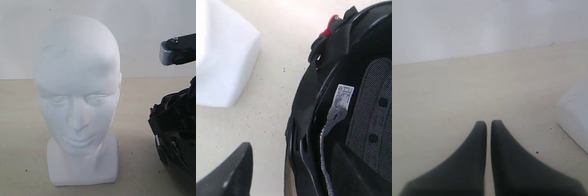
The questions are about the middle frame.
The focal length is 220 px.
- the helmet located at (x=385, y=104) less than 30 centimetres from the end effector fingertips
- Yes
